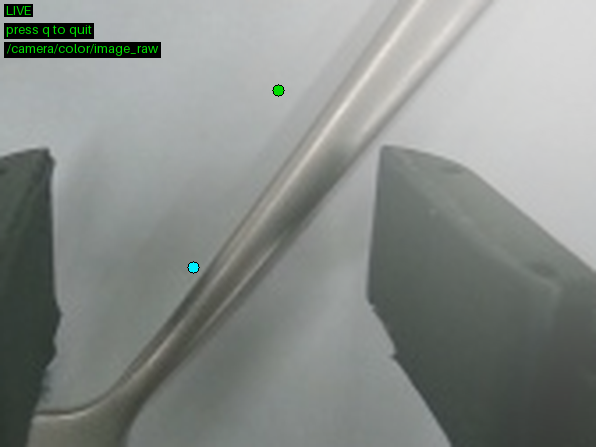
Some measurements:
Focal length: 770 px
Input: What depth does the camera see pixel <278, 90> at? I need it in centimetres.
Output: 11.6 centimeters.
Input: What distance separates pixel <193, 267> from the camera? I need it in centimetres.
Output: 11.7 centimeters.
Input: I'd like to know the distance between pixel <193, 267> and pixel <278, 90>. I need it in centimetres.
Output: 3.0 centimeters.
